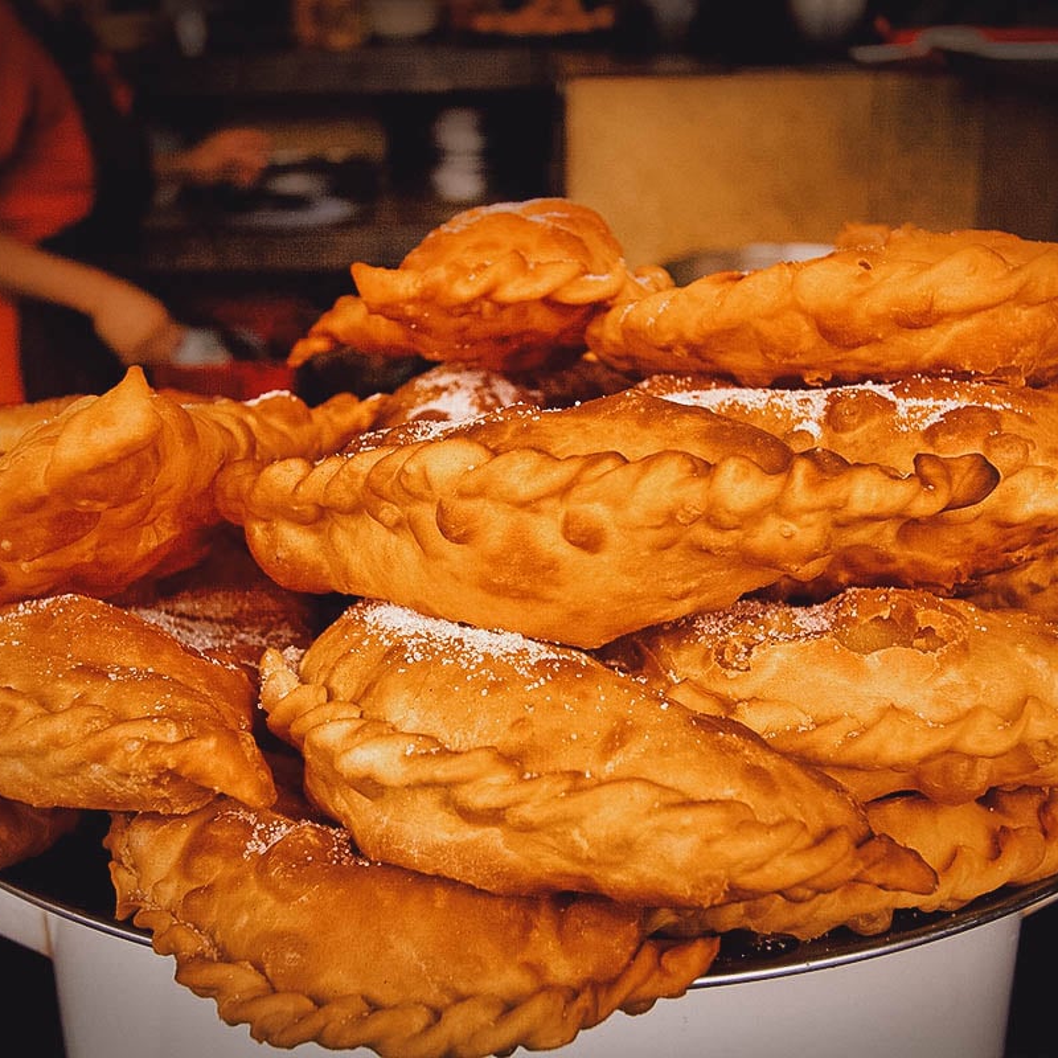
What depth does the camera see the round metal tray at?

approximately 45.2 cm

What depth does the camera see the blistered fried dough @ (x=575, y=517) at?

approximately 43.7 cm

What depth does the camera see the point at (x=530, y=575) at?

approximately 44.7 cm

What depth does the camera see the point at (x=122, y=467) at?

approximately 47.3 cm

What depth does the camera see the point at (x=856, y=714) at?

approximately 45.8 cm

